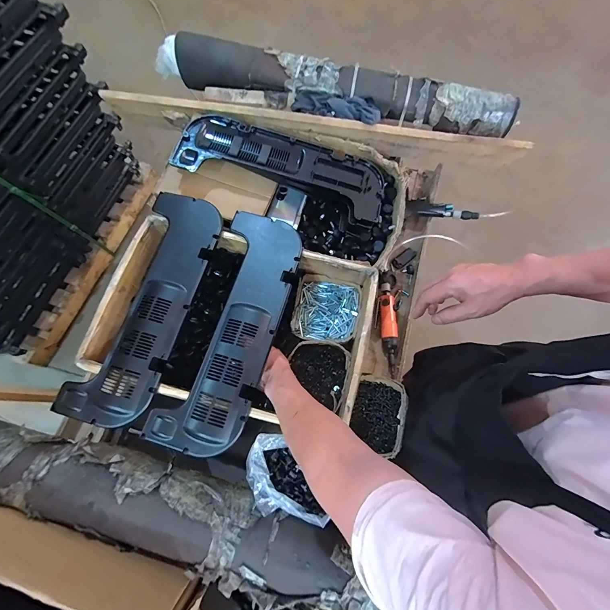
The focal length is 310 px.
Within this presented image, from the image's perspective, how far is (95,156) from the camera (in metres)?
1.44

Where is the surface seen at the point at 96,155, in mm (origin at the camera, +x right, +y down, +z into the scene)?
(-947, -678, 1426)

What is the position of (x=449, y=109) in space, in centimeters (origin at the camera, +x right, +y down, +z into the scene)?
(36.9, -49.8, 80.0)

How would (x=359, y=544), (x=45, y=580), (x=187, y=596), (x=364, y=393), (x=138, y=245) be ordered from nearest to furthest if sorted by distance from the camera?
1. (x=359, y=544)
2. (x=45, y=580)
3. (x=187, y=596)
4. (x=138, y=245)
5. (x=364, y=393)

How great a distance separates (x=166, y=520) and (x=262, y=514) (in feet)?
0.50

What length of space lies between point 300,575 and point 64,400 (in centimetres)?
48.6

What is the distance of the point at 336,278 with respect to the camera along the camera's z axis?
2.451ft

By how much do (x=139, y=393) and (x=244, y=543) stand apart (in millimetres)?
299

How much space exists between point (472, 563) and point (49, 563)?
0.55 meters

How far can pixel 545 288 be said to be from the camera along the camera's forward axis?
42.8 cm

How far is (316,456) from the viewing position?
15.73 inches

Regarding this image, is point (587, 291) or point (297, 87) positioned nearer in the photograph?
point (587, 291)

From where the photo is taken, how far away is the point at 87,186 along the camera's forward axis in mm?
1444

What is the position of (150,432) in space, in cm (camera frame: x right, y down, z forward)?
(-27.1, 22.2, 55.2)

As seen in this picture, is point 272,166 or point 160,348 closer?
point 160,348

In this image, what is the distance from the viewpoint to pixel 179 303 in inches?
23.83

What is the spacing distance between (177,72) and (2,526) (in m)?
1.08

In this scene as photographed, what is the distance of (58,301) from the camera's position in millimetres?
1383

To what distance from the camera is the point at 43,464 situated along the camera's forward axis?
0.53m

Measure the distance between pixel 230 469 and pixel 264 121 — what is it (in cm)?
86.1

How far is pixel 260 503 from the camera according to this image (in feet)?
1.74

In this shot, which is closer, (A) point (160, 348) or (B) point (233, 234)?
(A) point (160, 348)

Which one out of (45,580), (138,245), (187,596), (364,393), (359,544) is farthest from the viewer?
(364,393)
